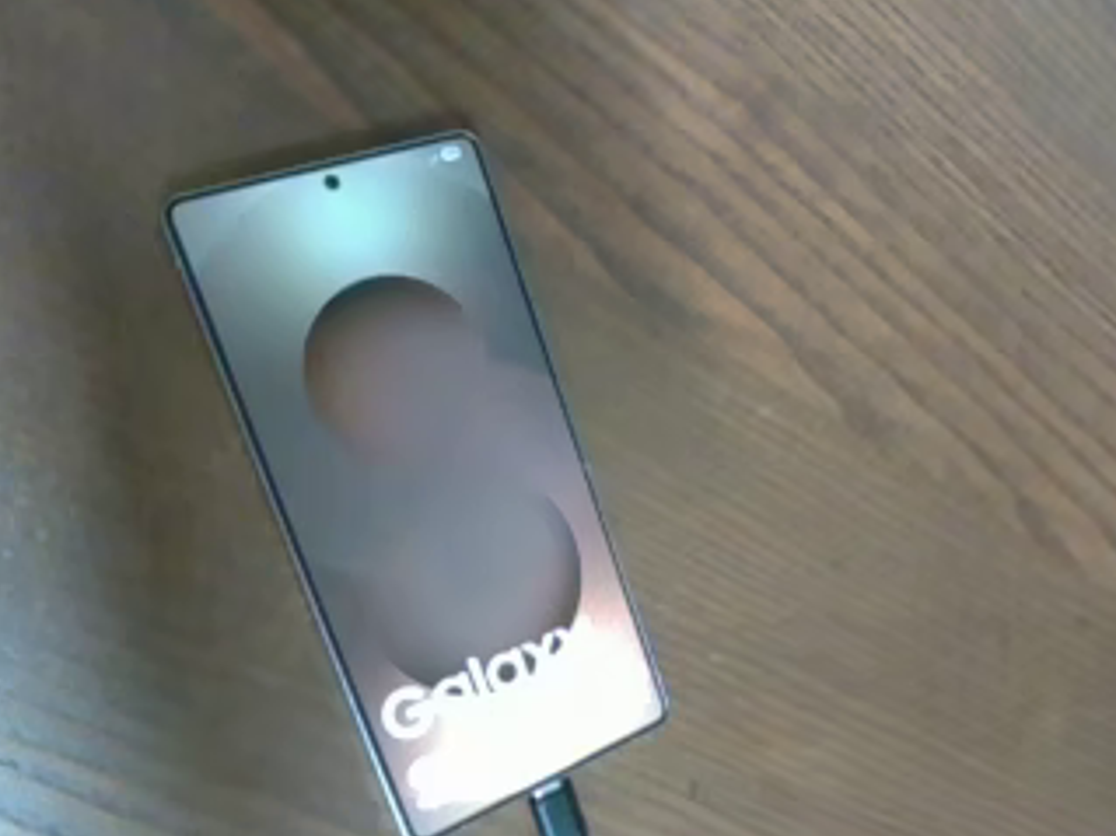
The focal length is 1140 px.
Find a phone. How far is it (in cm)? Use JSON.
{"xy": [348, 253], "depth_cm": 26.6}
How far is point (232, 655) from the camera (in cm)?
26.2
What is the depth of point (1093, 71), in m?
0.411
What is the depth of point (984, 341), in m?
0.383
